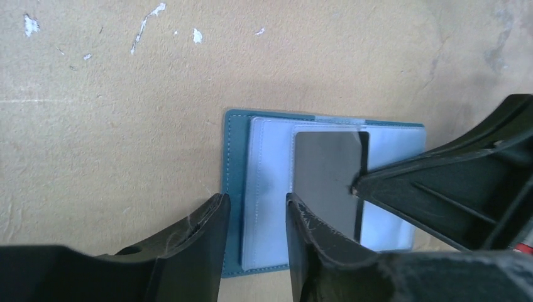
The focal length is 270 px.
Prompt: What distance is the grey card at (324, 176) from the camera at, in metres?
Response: 0.182 metres.

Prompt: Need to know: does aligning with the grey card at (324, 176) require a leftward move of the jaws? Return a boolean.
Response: False

